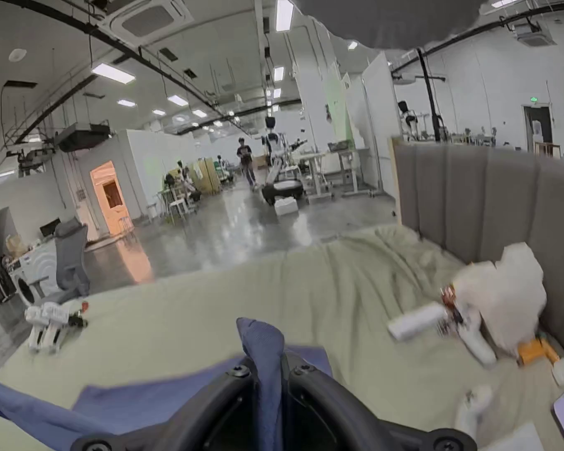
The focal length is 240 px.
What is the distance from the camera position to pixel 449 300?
45.2 cm

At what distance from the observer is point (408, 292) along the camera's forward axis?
1.718ft

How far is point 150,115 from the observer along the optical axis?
617.6cm

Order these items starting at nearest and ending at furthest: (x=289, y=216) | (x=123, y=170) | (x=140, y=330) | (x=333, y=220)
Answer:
1. (x=140, y=330)
2. (x=333, y=220)
3. (x=289, y=216)
4. (x=123, y=170)

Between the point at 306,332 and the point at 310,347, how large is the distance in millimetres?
55

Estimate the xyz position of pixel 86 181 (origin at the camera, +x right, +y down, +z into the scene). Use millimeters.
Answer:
(-5767, -1486, 5383)

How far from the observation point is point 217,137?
22.070 ft

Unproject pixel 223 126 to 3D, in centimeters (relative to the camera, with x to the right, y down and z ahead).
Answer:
(-175.8, -304.3, 671.3)

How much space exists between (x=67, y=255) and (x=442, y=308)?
2481mm

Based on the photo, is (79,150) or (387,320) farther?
(79,150)

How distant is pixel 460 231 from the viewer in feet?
1.811

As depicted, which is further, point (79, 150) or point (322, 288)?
point (79, 150)

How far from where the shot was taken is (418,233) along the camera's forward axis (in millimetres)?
776

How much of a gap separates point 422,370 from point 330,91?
392.8 centimetres

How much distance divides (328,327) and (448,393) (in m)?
0.302

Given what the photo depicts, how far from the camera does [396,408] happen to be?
277 millimetres

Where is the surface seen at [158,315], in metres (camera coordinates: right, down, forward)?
(-0.437, 0.307, 0.715)

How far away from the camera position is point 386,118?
227.6 centimetres

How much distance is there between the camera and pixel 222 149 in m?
6.610

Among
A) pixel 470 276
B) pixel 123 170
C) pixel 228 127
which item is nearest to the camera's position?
pixel 470 276

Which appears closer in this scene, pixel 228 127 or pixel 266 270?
pixel 266 270

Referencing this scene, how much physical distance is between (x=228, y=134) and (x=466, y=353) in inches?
291.81

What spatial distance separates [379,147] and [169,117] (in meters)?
6.355
